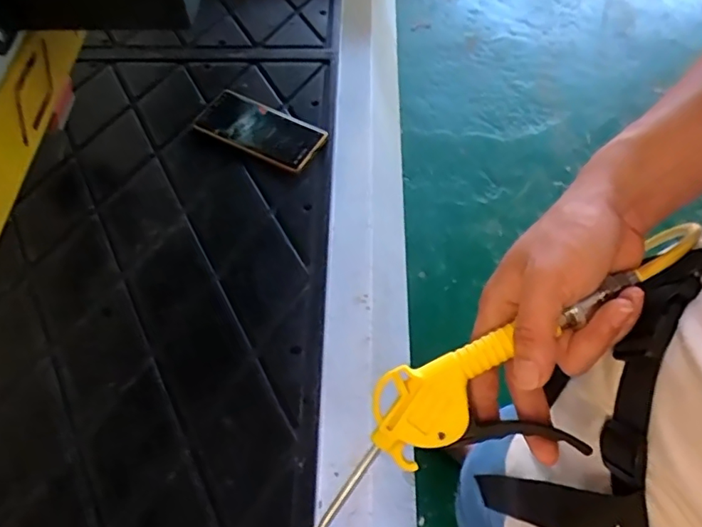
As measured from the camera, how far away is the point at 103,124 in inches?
28.65

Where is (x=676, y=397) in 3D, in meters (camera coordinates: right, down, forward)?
(0.175, 0.072, 0.289)

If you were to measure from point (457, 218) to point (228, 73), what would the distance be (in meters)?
1.042

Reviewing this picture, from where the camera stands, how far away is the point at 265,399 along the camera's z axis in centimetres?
51.6

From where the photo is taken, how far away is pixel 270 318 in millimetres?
557

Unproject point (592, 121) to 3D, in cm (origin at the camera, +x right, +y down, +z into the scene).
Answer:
(86.9, -51.2, 193.3)

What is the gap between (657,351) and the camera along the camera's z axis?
30.5 cm

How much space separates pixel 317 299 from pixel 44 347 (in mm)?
280

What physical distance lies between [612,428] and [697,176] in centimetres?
16.3

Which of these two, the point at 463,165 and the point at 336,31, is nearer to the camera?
the point at 336,31

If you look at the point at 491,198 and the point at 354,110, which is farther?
the point at 491,198

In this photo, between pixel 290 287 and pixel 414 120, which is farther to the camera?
pixel 414 120

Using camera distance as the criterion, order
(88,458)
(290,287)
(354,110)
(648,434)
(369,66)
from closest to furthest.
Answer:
(648,434), (88,458), (290,287), (354,110), (369,66)

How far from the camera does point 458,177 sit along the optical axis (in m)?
1.775

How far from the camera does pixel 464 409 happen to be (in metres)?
0.322

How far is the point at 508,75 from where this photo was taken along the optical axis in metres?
2.014

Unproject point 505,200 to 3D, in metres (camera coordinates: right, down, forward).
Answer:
(0.498, -0.203, 1.725)

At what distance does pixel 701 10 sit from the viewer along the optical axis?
221.5cm

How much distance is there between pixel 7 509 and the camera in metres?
0.460

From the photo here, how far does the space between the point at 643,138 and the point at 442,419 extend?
20.9 cm

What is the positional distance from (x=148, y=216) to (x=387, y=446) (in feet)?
1.404

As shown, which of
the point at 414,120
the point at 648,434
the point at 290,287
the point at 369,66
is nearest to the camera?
the point at 648,434

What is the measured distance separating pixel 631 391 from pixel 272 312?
0.347 metres
